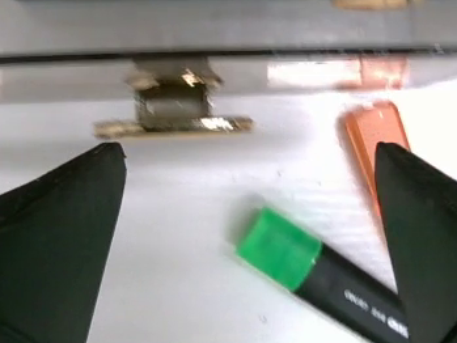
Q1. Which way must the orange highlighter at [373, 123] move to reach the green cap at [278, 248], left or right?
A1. left

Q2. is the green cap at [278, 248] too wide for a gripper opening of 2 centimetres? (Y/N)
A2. Y

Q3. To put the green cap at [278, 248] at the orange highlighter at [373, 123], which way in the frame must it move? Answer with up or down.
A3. up

